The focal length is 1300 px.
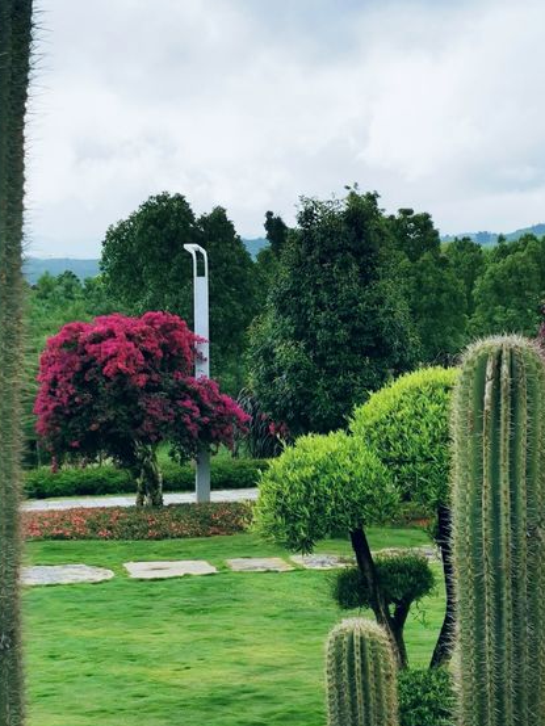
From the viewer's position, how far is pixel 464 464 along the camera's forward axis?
4.85 meters

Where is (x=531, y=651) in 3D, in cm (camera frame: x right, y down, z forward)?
(95, 106, 472)

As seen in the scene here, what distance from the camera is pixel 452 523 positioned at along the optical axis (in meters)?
4.90

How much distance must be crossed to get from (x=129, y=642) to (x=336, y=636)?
735 centimetres

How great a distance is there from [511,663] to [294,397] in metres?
16.7

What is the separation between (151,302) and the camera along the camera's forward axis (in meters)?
31.8

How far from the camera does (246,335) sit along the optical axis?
104 ft

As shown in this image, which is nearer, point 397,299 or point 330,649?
point 330,649

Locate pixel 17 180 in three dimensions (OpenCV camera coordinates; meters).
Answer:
(-0.71, -0.51, 3.67)

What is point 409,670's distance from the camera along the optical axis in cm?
748

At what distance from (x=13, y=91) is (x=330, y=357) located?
697 inches

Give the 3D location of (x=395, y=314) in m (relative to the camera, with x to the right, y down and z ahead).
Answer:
(2.06, -0.81, 21.64)

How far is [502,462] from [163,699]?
240 inches

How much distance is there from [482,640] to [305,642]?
756 centimetres

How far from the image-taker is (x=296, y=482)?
788 centimetres

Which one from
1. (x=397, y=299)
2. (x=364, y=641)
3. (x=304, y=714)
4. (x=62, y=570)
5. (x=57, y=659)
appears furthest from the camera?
(x=397, y=299)

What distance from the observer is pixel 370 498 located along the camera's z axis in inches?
307

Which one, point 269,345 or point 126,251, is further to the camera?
point 126,251

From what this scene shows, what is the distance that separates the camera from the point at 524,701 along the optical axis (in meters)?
4.74

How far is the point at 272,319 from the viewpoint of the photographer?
2203 cm

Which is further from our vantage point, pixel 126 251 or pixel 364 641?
pixel 126 251

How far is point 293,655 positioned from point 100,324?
905 centimetres

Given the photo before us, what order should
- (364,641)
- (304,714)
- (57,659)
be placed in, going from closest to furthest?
1. (364,641)
2. (304,714)
3. (57,659)
